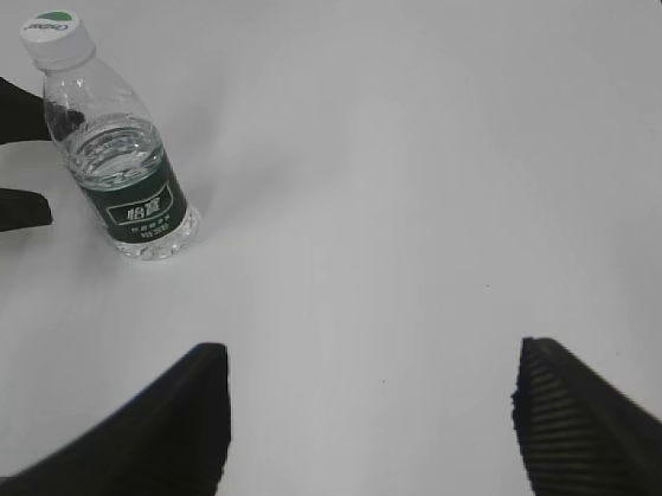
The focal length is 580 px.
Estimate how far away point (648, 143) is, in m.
0.490
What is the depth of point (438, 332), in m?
0.387
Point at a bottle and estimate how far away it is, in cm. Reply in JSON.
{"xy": [107, 139], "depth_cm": 35.1}
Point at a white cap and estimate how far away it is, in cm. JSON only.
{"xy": [59, 44], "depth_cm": 30.7}
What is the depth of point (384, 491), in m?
0.327
